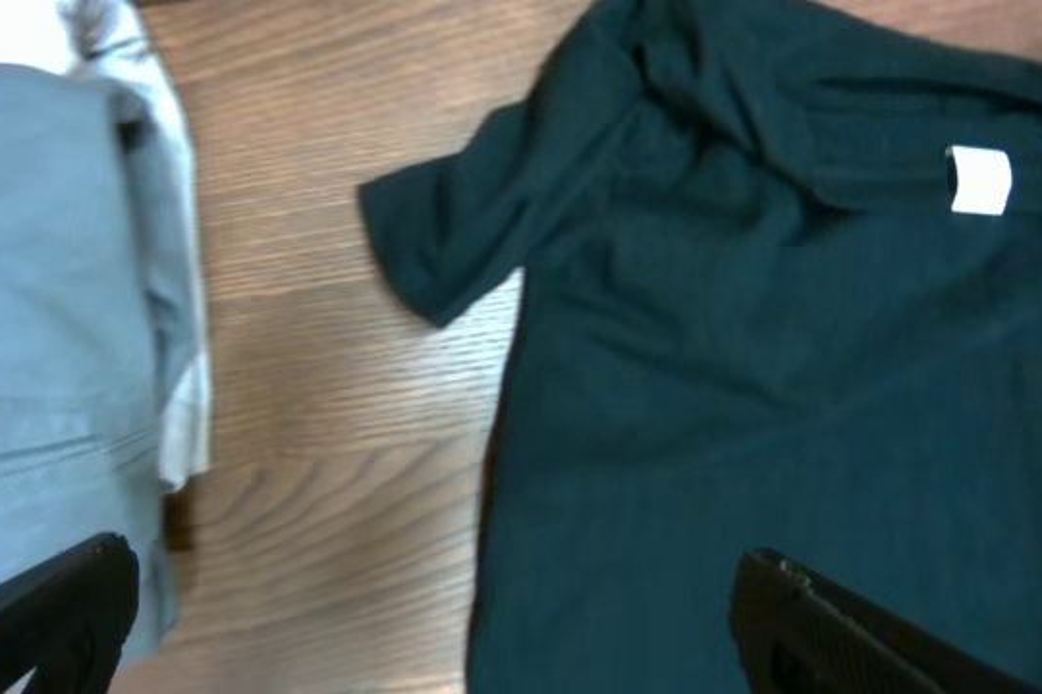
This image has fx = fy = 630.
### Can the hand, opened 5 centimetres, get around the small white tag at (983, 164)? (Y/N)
Y.

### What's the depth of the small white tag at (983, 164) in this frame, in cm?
Approx. 32.9 centimetres.

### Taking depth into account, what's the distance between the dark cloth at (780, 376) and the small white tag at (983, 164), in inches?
Approx. 6.1 inches.

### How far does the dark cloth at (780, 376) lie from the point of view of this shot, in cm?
Approx. 33.3 centimetres.

